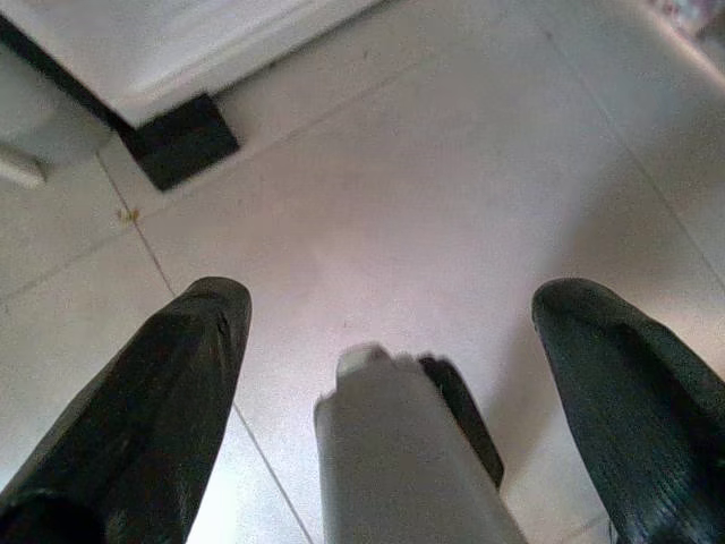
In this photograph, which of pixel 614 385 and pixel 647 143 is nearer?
pixel 614 385

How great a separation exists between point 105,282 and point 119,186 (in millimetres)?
119

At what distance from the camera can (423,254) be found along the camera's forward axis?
0.56 m

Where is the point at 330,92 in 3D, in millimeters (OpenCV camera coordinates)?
(-46, -223, 577)

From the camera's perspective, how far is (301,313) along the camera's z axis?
553 mm

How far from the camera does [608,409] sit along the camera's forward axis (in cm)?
7.4

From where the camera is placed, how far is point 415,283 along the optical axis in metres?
0.56

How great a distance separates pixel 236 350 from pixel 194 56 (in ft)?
1.59

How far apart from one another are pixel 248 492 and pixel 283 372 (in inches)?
5.54

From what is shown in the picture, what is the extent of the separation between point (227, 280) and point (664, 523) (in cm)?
8.3

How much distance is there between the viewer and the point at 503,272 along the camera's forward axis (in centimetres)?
55.7

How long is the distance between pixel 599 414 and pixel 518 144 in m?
0.55

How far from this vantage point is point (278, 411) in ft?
1.77

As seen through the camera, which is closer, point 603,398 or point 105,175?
point 603,398

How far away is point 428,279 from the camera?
1.825 ft

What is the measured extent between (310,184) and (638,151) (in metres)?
0.41

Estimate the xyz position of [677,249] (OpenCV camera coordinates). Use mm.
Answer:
(376, -27, 562)

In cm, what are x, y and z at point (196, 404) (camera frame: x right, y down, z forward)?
(-2.6, 2.0, 7.1)

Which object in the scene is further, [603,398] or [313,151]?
[313,151]

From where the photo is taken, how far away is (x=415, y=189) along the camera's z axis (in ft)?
1.87

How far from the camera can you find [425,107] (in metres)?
0.58
